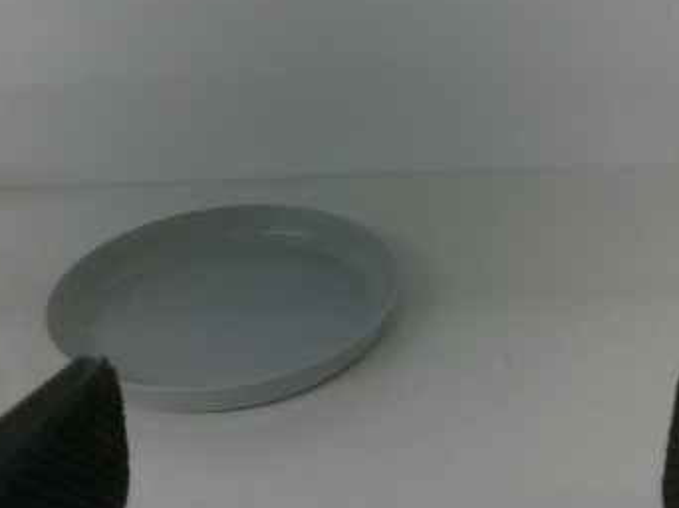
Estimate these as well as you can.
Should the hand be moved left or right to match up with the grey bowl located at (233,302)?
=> left
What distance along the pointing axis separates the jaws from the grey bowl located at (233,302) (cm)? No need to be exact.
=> 34cm
